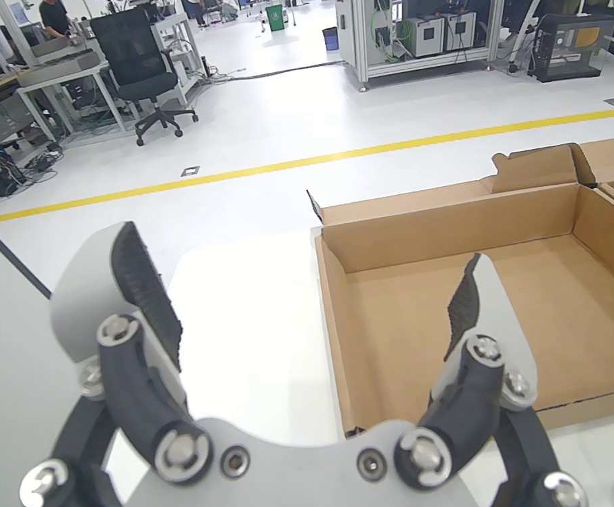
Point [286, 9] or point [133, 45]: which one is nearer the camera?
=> point [133, 45]
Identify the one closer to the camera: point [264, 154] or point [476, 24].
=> point [264, 154]
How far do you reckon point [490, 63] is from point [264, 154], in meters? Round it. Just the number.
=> 2.3
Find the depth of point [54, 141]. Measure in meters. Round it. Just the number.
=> 3.1
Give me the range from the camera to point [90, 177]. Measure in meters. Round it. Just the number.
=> 2.5
